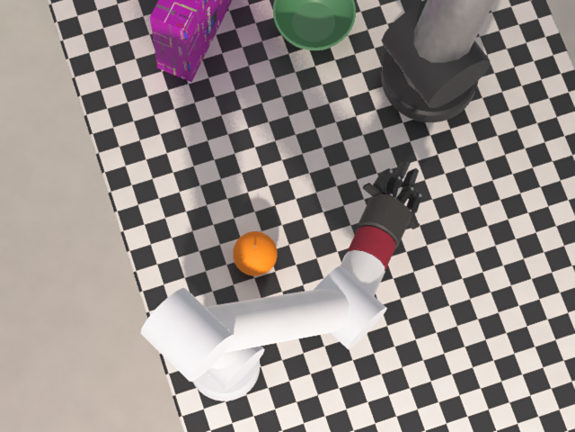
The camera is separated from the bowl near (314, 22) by 2.25 meters.
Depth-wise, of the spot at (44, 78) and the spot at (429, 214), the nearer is the spot at (429, 214).
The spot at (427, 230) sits 2.16 meters from the camera.
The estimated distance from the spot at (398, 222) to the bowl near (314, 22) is 0.38 meters.
